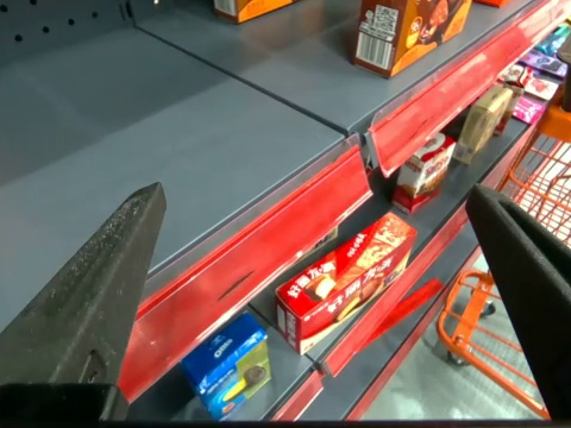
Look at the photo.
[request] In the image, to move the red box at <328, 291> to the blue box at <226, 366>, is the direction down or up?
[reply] Down.
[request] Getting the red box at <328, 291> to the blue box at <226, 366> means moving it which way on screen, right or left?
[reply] Left.
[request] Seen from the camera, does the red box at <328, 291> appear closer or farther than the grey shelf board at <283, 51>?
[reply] Farther.
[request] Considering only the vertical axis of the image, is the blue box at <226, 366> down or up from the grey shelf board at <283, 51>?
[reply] Down.
